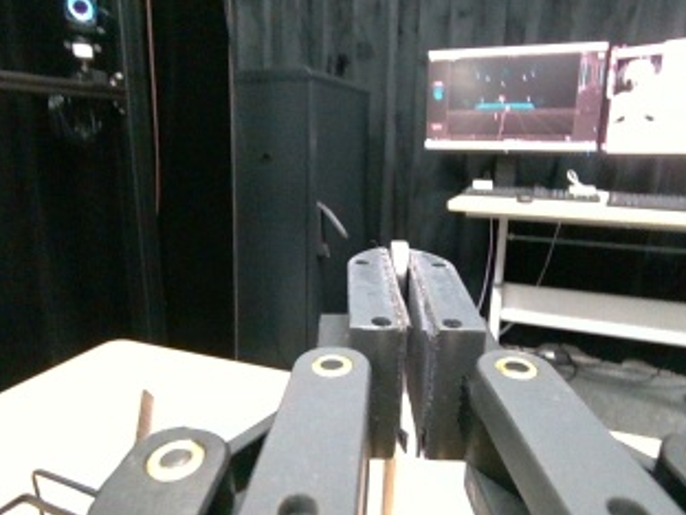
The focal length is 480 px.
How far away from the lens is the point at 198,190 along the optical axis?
153.1 cm

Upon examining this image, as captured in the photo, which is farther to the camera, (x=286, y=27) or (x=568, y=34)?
(x=286, y=27)

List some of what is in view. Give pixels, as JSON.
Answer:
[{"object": "fork", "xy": [396, 256]}]

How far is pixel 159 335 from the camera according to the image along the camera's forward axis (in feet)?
5.425

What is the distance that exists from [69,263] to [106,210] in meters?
0.193

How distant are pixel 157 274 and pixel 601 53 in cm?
162.8

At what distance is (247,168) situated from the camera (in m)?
1.659

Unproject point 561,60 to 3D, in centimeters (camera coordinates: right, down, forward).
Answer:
(73.3, -65.9, 157.2)

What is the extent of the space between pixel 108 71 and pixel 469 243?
144.7 centimetres

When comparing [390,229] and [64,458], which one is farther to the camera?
[390,229]

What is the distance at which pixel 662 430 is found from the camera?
149.3cm

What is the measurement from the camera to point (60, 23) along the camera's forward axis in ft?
4.174

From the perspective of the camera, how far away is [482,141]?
5.633ft

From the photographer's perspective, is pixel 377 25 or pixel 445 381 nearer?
pixel 445 381

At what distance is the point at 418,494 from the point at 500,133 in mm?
1515

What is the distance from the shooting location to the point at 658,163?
1.627 m

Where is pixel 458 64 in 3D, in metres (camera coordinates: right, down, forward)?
(0.415, -0.691, 1.700)

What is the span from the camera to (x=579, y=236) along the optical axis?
5.845ft
